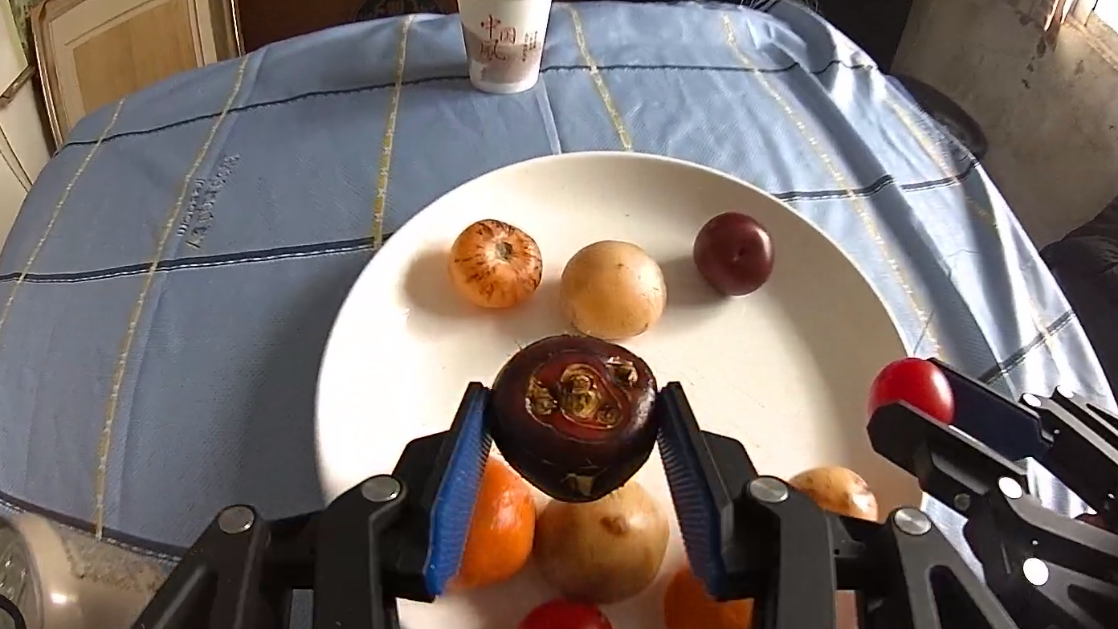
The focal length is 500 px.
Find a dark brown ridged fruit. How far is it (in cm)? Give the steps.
Pixel: (573, 403)
Opposite edges: (490, 402), (656, 433)
Apparent size = √((656 − 490)² + (433 − 402)²) = 169 px
Real size ≈ 3.9 cm
Depth = focal length × real size ÷ apparent size = 500 × 3.9 ÷ 169 = 11.5 cm
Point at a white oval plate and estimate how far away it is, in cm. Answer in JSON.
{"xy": [778, 367], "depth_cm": 22.0}
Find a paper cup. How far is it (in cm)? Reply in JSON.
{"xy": [506, 1], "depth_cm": 28.2}
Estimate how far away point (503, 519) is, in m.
0.133
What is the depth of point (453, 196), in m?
0.224
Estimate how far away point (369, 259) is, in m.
0.244
